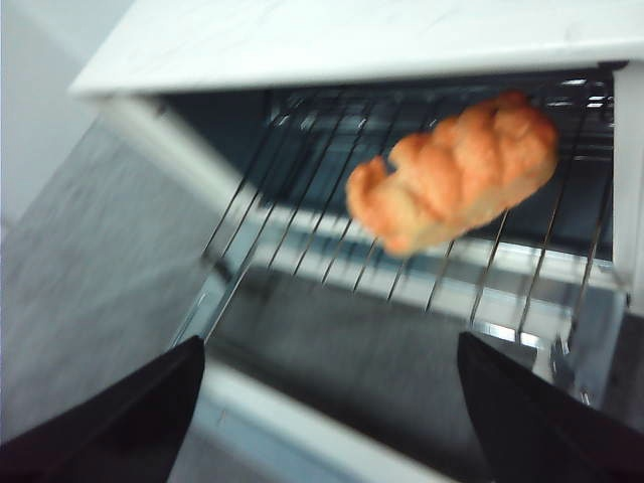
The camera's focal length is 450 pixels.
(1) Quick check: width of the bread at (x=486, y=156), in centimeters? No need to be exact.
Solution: It's about 5cm across.
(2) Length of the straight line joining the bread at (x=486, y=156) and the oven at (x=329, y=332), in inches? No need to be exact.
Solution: Roughly 7in in a straight line.
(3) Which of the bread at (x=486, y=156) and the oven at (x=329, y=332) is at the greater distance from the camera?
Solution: Farther: the oven
